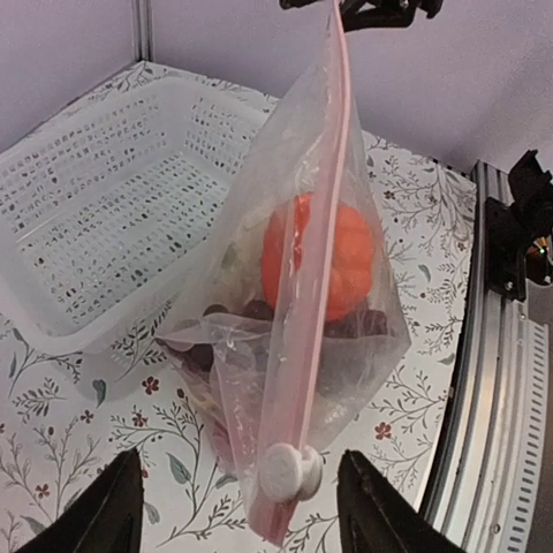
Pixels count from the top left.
Operator: I need the offset from my fingertips to the orange round fruit at (356, 247) along my own left/right, up/down and forward/back axes. Use a full sentence.
Robot: The end effector reaches the orange round fruit at (356, 247) with its fingertips after moving 6.5 centimetres right, 0.8 centimetres up and 13.6 centimetres forward.
Operator: How far away from the viewer does the white lattice basket at (83, 225) sit? Use a full sentence.
Robot: In camera coordinates, the white lattice basket at (83, 225) has a depth of 45.7 centimetres.
Operator: Where is the white lattice basket at (83, 225) left-right relative to the gripper fingers, and how far? Use a full sentence.
Robot: The lateral offset of the white lattice basket at (83, 225) from the gripper fingertips is 19.4 centimetres left.
